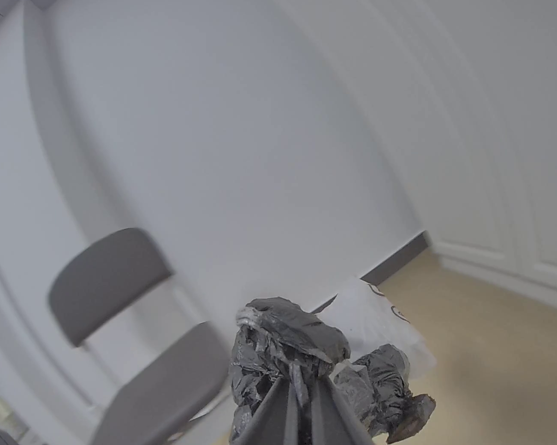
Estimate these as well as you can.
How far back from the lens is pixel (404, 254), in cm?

around 99.8 cm

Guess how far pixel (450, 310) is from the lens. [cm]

around 56.7 cm

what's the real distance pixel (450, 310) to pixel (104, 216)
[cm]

around 141.4 cm

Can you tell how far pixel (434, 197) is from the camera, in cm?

around 63.1 cm

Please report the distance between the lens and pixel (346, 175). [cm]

around 96.8 cm

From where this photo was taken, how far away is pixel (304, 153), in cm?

around 95.6 cm

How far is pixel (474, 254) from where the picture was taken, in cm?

around 55.0 cm

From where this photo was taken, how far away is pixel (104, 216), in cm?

around 85.7 cm

